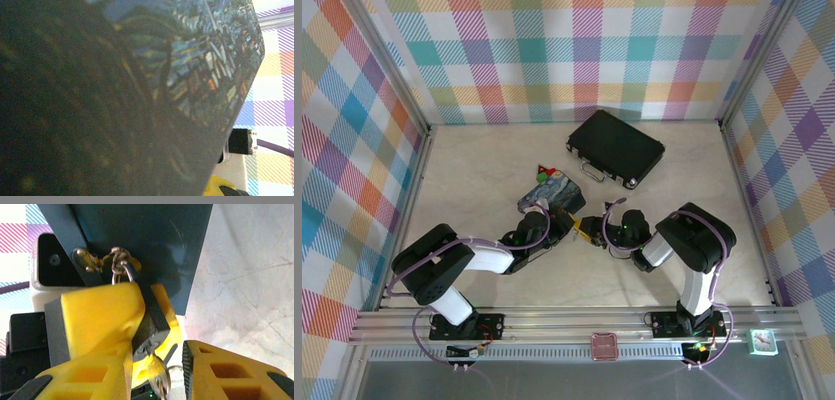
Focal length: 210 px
How far should the hand move laterally to line up with the padlock located at (151, 317)? Answer: 0.3 centimeters to the left
Which direction, up or down in its own view, must the hand go to point right at the padlock located at (151, 317)? Answer: up
